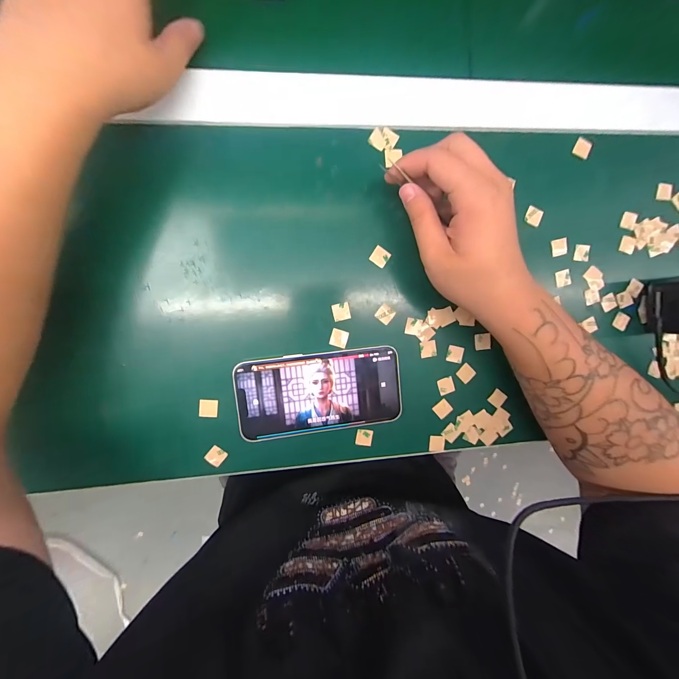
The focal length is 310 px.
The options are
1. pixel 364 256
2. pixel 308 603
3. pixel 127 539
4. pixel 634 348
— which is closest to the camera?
pixel 308 603

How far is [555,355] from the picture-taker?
236 millimetres

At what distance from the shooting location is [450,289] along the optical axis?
237 millimetres

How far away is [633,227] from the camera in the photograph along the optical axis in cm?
30.6

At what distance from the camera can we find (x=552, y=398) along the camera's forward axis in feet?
0.843

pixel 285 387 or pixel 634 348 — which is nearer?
pixel 285 387

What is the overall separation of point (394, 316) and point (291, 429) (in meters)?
0.138

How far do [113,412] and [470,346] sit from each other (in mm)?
325

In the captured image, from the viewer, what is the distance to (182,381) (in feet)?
0.926

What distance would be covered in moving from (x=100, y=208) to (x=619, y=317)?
49.2cm

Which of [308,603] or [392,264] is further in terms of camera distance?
[392,264]

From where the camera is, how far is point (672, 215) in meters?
0.313

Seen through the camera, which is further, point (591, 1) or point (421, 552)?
point (591, 1)

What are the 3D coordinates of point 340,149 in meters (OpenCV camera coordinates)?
(0.001, -0.161, 0.263)

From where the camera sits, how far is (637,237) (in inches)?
12.06

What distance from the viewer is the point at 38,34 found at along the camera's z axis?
0.560 ft

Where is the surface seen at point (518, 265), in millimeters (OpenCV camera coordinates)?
(135, -55, 233)

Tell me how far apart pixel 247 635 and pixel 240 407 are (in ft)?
0.481

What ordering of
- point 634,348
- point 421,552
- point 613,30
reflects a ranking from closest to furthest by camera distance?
point 421,552 → point 634,348 → point 613,30

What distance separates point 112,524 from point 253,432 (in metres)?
1.090

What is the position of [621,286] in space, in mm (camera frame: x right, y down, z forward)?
(288, -54, 316)

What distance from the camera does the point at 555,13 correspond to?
26.40 inches

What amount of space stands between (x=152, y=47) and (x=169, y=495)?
4.115 ft
